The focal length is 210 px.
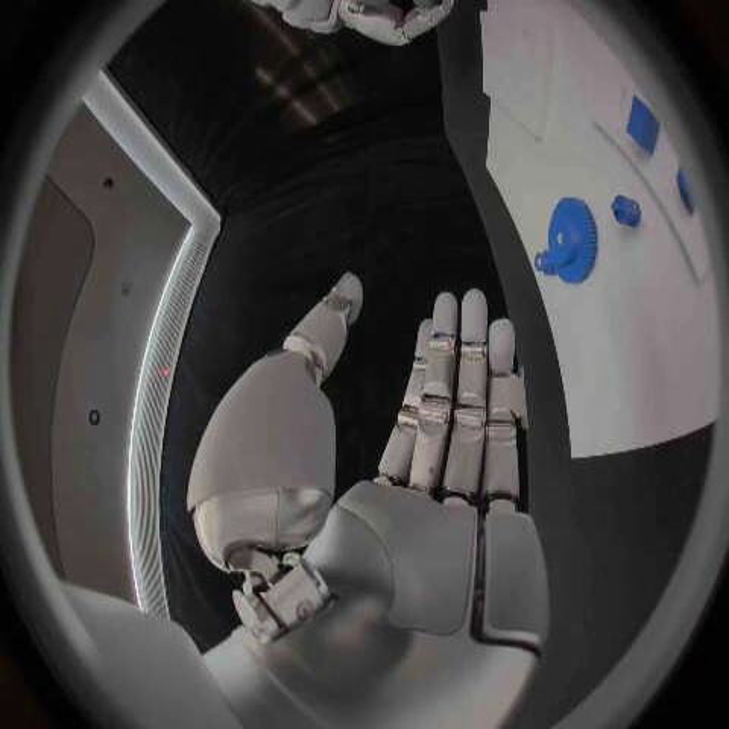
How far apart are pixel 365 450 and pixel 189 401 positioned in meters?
1.150

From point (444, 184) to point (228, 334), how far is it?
119.1cm

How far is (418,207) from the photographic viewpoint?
73.9cm

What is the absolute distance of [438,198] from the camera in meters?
0.721

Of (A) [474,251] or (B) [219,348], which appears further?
(B) [219,348]

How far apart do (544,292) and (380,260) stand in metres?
0.632

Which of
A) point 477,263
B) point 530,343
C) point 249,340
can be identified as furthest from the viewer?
point 249,340

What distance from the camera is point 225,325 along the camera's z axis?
38.01 inches

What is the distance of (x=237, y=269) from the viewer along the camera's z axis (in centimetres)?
102.8

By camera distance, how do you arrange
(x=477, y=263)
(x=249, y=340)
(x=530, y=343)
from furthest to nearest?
(x=249, y=340) > (x=477, y=263) > (x=530, y=343)

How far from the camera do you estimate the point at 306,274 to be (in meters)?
0.840

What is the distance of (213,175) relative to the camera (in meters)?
0.993

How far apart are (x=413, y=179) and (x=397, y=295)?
0.490 metres

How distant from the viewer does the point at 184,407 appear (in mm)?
992

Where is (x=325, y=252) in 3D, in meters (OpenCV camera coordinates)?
(-0.181, -0.384, 0.830)

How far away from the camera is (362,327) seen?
0.705 metres

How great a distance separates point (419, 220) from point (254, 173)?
1160mm

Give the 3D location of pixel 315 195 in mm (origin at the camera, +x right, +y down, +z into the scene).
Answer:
(-281, -722, 942)

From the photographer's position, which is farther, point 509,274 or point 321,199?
point 321,199

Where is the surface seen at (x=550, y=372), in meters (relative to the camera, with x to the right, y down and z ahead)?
(0.226, 0.008, 0.197)

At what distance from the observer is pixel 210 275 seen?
1140 millimetres

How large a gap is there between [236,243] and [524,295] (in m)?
1.485
